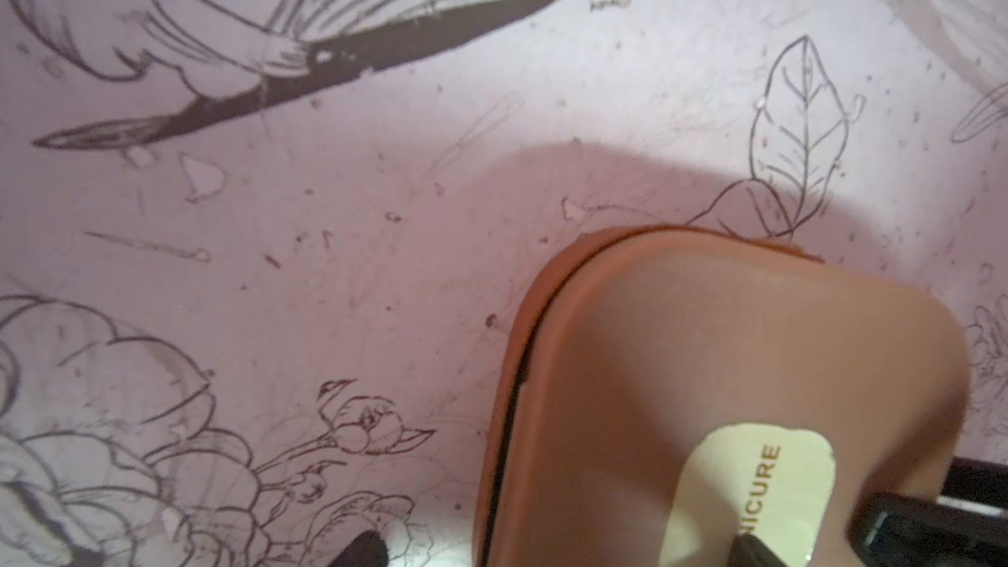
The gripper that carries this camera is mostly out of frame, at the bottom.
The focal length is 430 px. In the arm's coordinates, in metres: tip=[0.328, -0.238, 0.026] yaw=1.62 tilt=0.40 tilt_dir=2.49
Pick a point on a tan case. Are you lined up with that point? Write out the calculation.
Tan case: pixel (678, 333)
Spot straight below the gripper: (559, 560)
Gap right in the image ≈ 0.019 m
Gap up in the image ≈ 0.050 m
Image right, in the arm's axes = (cos(yaw), sin(yaw)) = (cos(1.62), sin(1.62)) = (-0.049, 0.999)
Image up, in the arm's axes = (-sin(yaw), cos(yaw)) = (-0.999, -0.049)
Move = gap right × image right + gap up × image up = 0.019 × (-0.049, 0.999) + 0.050 × (-0.999, -0.049) = (-0.051, 0.017) m
Target = tip + move = (0.328, -0.238) + (-0.051, 0.017) = (0.277, -0.221) m
Distance to move = √((-0.051)² + 0.017²) = 0.054 m
Lined up (within 0.02 m)? 0.054 ≥ 0.02, so no
